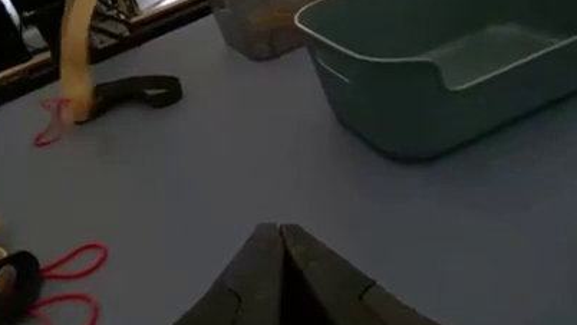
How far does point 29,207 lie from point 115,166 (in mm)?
78

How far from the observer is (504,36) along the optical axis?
0.406 metres

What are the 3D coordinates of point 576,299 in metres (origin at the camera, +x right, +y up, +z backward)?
(0.121, -0.058, -0.209)

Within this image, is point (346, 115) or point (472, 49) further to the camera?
point (472, 49)

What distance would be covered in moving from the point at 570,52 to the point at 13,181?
17.62 inches

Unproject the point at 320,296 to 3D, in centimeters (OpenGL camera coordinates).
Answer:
(0.5, -2.0, -7.1)

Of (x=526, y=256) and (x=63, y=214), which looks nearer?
(x=526, y=256)

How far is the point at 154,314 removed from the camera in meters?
0.249

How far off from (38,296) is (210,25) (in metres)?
0.466

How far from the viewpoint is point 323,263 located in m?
0.084

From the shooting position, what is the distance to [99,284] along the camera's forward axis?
0.277 metres

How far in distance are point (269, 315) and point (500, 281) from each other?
192 mm

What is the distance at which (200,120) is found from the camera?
424 mm

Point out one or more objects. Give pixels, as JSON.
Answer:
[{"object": "black band", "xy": [134, 89]}, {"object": "red band", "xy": [55, 125]}]

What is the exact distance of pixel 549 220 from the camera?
0.810ft

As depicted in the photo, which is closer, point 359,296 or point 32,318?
point 359,296

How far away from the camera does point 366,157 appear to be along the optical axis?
1.061ft

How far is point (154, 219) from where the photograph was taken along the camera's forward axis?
318 mm
